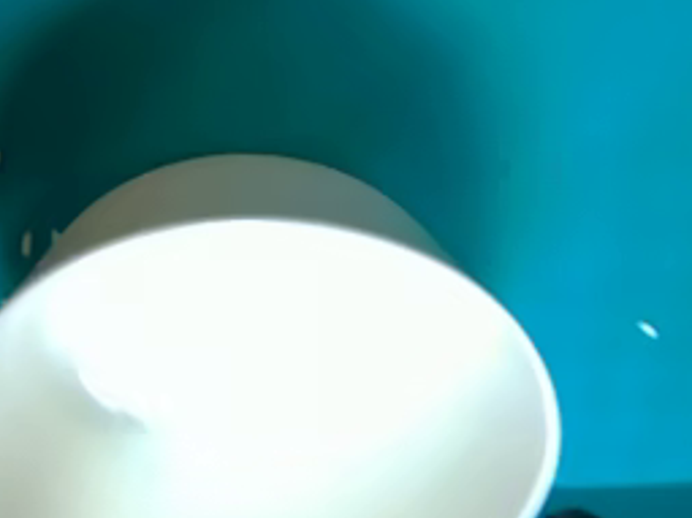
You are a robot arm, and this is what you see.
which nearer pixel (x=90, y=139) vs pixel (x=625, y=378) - Pixel (x=90, y=139).
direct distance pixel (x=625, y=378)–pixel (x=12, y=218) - 15.6cm.
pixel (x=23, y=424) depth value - 19.0cm.
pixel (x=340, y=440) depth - 22.7cm.
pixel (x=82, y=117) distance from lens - 18.0cm.
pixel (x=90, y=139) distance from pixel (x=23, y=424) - 6.6cm.
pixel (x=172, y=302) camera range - 20.6cm.
